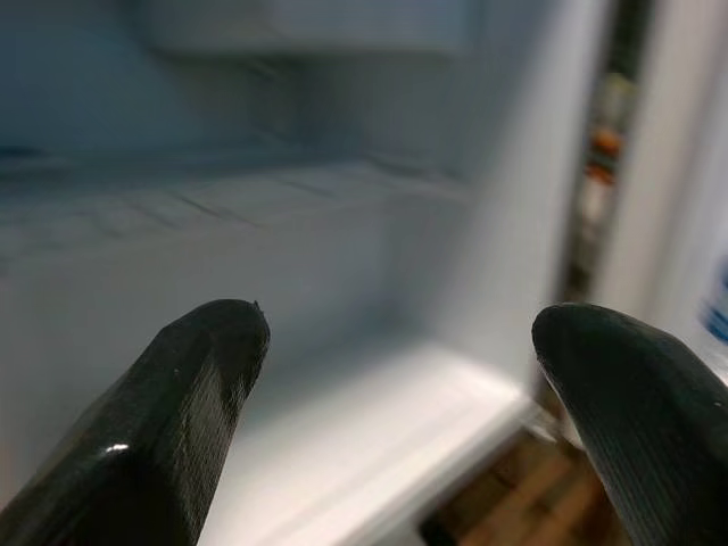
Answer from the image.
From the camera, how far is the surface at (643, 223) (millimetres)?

Somewhere near 268 millimetres.

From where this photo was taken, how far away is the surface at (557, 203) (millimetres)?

Somewhere near 344 millimetres.

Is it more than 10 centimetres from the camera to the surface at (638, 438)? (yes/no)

no

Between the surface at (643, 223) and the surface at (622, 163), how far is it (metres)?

Just about 0.038 metres.

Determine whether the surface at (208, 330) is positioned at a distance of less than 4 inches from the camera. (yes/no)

yes

